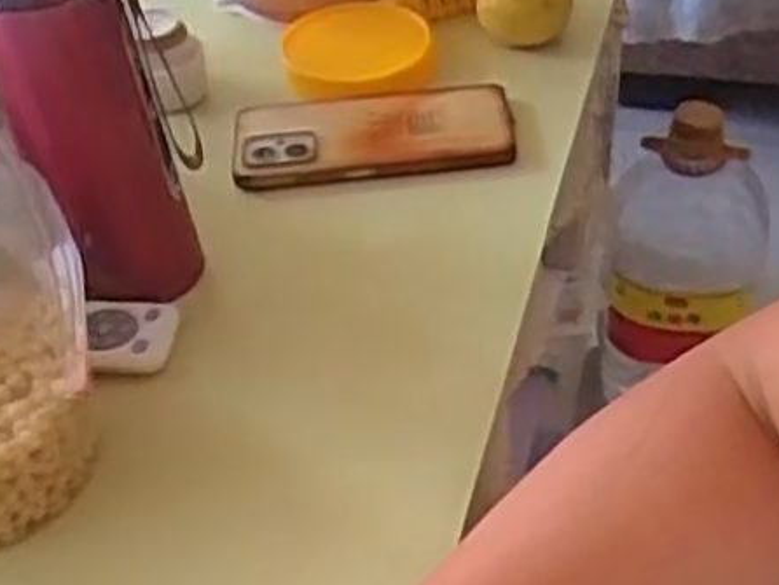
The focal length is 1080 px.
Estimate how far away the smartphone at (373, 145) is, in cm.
64.4
